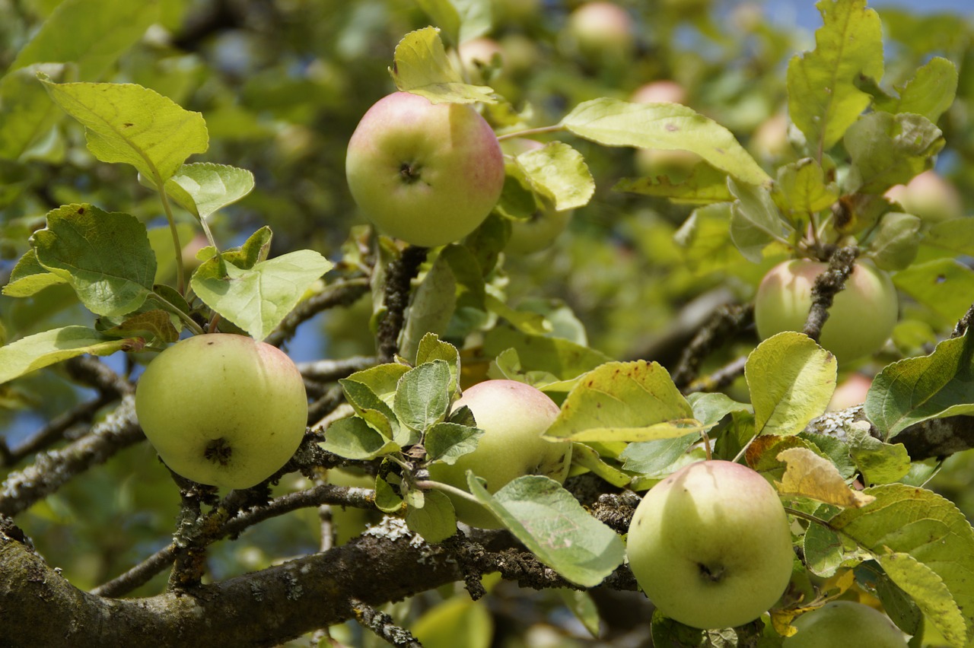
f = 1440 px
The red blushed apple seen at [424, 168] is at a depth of 58.8 centimetres.
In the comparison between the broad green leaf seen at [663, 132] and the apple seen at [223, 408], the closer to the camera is the apple.
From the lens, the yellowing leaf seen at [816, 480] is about 49.5 centimetres away.
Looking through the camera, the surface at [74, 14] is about 75.7 centimetres away.
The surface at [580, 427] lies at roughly 49.5 centimetres from the camera.
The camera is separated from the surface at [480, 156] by 59.2 centimetres.
